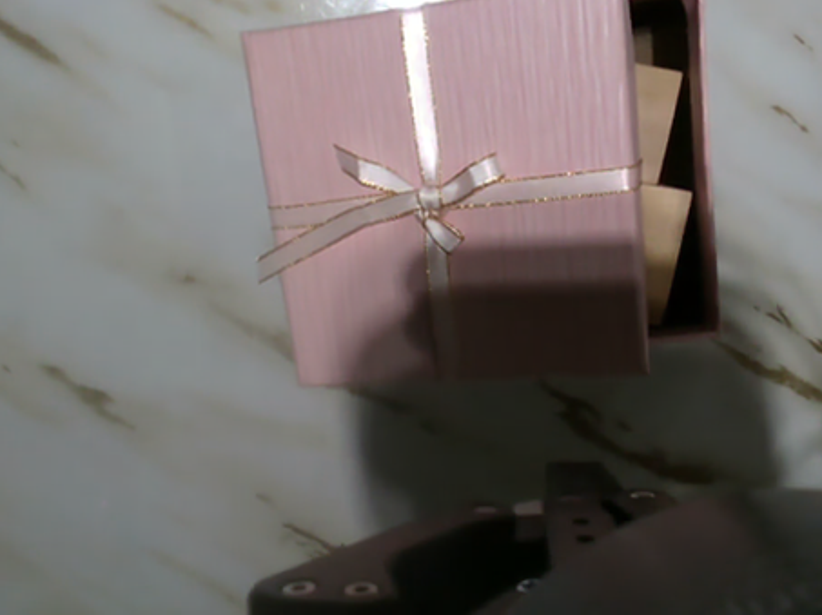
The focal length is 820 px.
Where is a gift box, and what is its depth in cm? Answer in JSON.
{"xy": [447, 113], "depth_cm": 31.6}
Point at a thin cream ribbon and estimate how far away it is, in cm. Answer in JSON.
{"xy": [329, 218], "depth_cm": 33.5}
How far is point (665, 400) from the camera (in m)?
0.433
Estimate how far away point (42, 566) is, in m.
0.445
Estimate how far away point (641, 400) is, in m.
0.432
